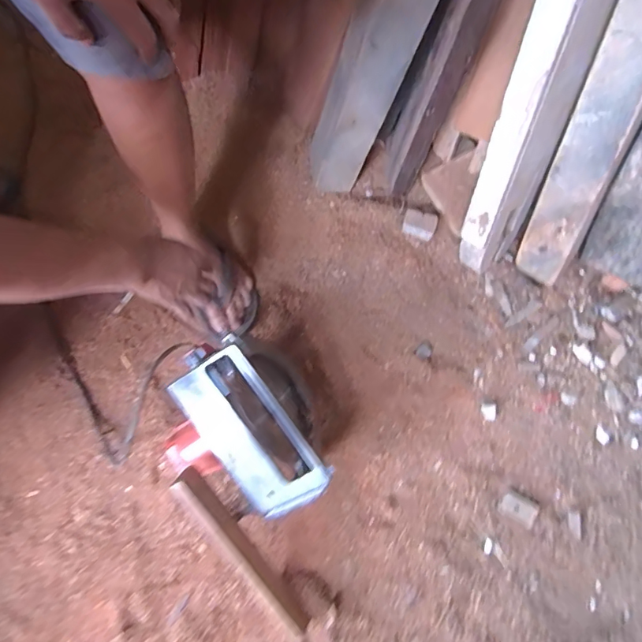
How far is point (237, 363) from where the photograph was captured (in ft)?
2.072

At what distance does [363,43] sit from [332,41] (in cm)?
23.7

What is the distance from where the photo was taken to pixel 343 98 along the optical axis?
2.581ft

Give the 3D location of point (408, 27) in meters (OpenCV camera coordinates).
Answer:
(0.124, -0.414, 0.669)

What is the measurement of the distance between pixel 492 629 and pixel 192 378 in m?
0.601

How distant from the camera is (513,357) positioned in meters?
0.854

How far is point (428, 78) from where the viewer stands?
2.547 ft

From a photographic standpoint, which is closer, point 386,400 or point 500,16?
point 500,16

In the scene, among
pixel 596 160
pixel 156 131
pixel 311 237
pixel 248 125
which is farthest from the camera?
pixel 248 125

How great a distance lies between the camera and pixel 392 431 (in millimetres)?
808

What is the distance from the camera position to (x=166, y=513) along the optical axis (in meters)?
0.758

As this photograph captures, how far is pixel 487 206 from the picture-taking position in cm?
77.0

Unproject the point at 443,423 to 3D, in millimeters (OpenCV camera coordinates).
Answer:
(211, 176, 817)

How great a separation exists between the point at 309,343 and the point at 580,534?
55.0cm

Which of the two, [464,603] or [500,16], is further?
[464,603]

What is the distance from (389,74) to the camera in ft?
2.456

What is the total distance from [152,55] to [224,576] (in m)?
0.714

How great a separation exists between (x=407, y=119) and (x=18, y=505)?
0.925 metres

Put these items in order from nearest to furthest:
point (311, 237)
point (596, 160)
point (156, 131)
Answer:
point (156, 131) → point (596, 160) → point (311, 237)

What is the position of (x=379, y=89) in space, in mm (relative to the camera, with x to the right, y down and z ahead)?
(96, -376, 771)

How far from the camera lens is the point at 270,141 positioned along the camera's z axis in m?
1.018

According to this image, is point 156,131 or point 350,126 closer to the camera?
point 156,131

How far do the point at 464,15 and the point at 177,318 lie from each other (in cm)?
66.3
